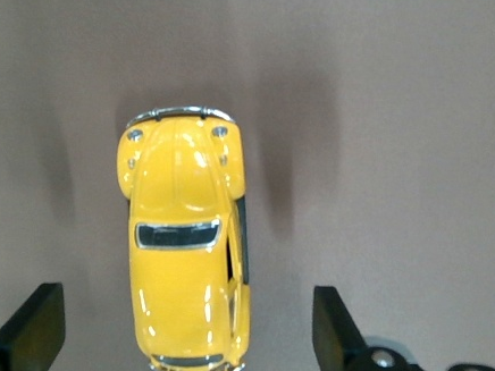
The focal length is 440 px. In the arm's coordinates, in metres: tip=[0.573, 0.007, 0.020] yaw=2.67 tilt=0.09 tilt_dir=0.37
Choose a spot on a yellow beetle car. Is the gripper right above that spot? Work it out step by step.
Yellow beetle car: at (185, 254)
Where the gripper would land: (193, 296)
Offset right in the picture ≈ -0.001 m
Offset up in the picture ≈ 0.023 m
Picture right, in the arm's axes = (cos(yaw), sin(yaw)) = (cos(2.67), sin(2.67)) = (-0.891, 0.454)
Picture up, in the arm's axes = (-sin(yaw), cos(yaw)) = (-0.454, -0.891)
Move = offset right × picture right + offset up × picture up = -0.001 × (-0.891, 0.454) + 0.023 × (-0.454, -0.891) = (-0.010, -0.021) m
Target = tip + move = (0.573, 0.007) + (-0.010, -0.021) = (0.563, -0.014) m
Length of the move = √((-0.010)² + (-0.021)²) = 0.023 m
Lined up (within 0.02 m)? 0.023 ≥ 0.02, so no
